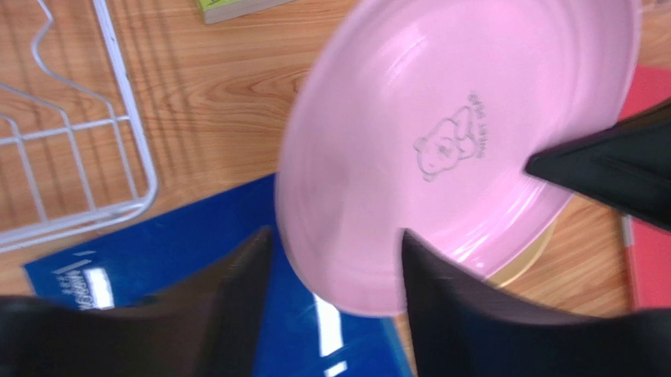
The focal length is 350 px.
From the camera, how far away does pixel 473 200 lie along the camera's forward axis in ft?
0.674

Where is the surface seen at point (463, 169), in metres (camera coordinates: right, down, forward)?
(0.069, -0.010, 0.190)

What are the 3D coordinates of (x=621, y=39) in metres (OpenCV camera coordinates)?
(0.139, -0.073, 0.170)

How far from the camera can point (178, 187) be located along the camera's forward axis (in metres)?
0.293

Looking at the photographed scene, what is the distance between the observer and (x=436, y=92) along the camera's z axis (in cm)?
15.7

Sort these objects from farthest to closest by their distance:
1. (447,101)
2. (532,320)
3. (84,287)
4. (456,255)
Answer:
(84,287)
(456,255)
(447,101)
(532,320)

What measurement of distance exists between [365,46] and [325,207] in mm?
64

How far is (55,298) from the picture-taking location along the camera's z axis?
252mm

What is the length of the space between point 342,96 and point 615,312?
1.630ft

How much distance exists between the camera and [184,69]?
0.302 metres

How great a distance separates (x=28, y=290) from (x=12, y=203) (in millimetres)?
65

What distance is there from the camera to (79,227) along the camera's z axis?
0.882ft

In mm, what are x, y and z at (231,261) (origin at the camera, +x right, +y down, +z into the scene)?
(-30, 21, 103)

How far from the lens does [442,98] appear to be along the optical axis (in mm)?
161

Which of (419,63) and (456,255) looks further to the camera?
(456,255)

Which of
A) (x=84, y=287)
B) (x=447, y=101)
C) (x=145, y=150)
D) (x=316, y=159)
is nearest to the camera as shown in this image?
(x=316, y=159)

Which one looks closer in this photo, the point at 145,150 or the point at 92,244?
the point at 92,244

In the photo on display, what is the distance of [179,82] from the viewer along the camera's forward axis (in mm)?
300

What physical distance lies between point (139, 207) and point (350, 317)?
0.206 metres

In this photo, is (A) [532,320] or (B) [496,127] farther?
(B) [496,127]

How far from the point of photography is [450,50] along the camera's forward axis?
0.495 feet

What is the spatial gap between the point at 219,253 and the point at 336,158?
194 mm

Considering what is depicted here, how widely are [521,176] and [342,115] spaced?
0.469 feet
